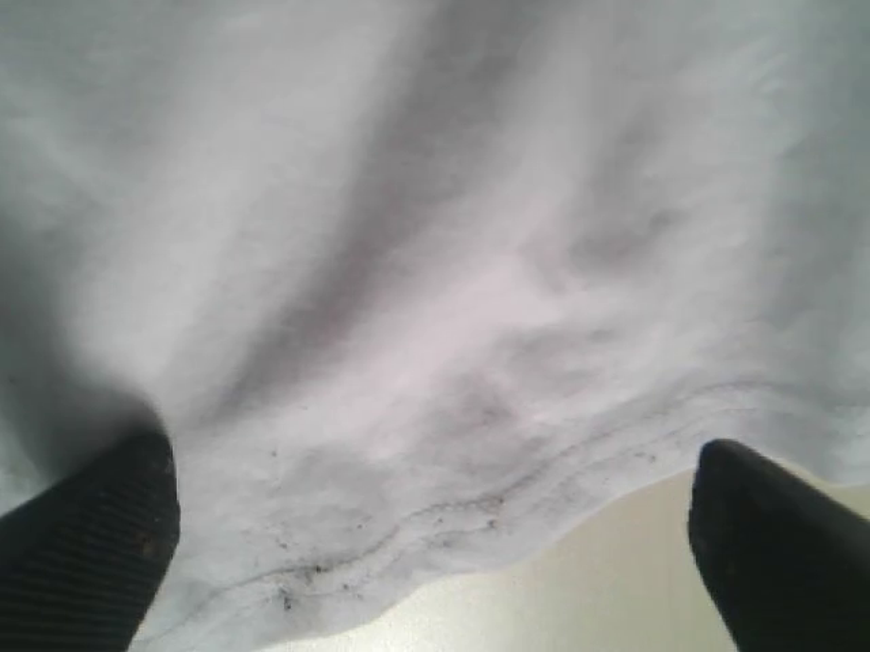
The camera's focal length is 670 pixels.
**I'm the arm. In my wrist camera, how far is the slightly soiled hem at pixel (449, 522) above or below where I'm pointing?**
Down: 1.0 inches

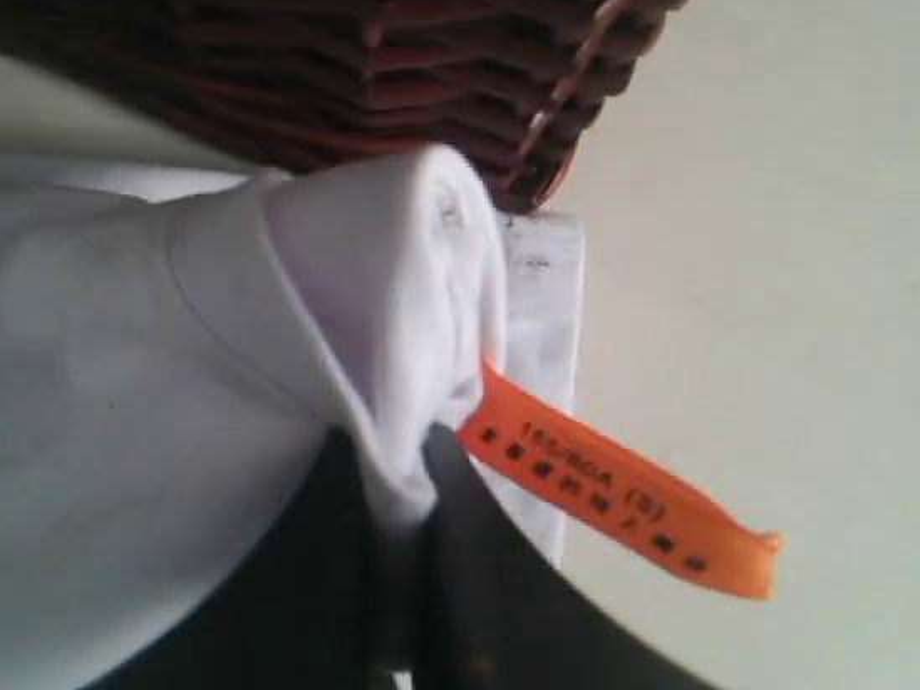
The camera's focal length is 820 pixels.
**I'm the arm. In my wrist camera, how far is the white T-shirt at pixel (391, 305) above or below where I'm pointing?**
Up: 1.1 inches

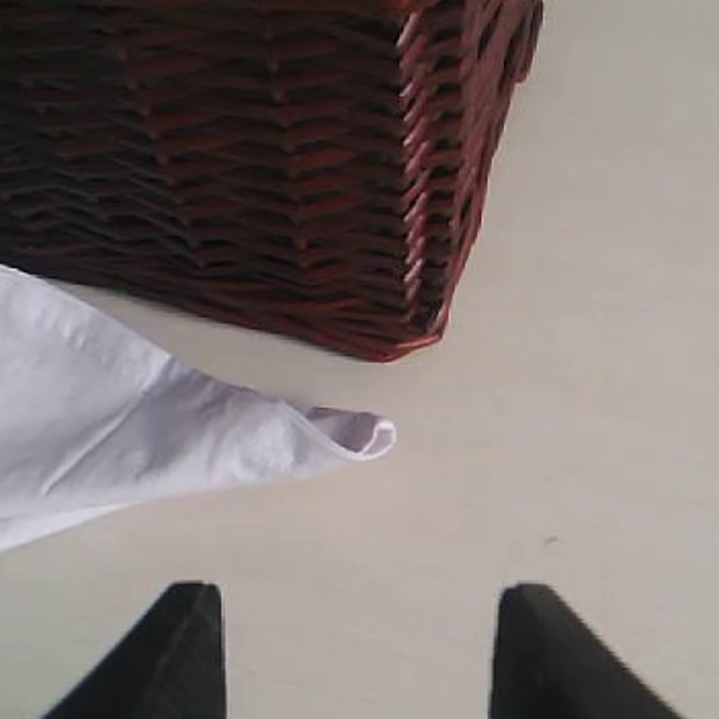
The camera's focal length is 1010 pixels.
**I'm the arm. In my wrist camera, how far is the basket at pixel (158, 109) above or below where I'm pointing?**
Up: 1.6 inches

